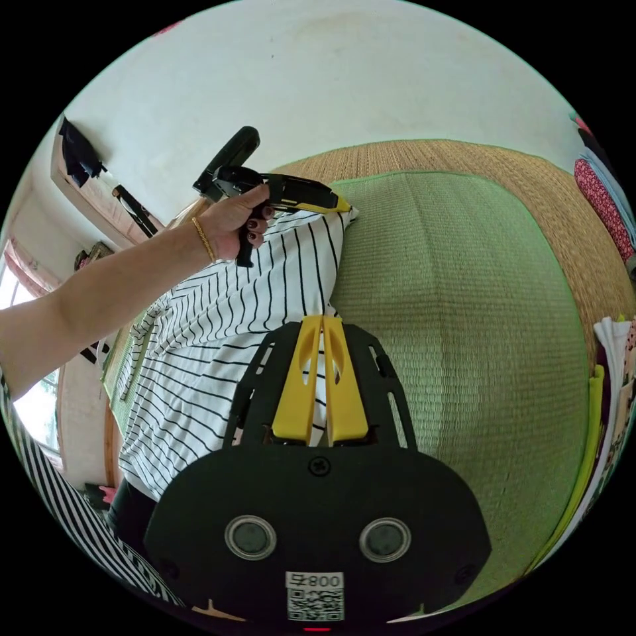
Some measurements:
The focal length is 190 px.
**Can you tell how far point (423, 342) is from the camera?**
I'd say 7.2 in.

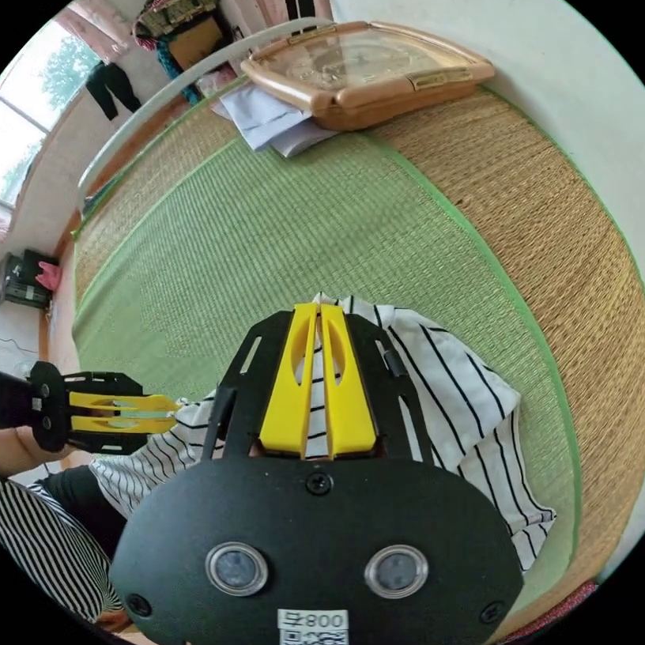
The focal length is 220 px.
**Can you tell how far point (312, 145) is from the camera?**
I'd say 9.9 in.

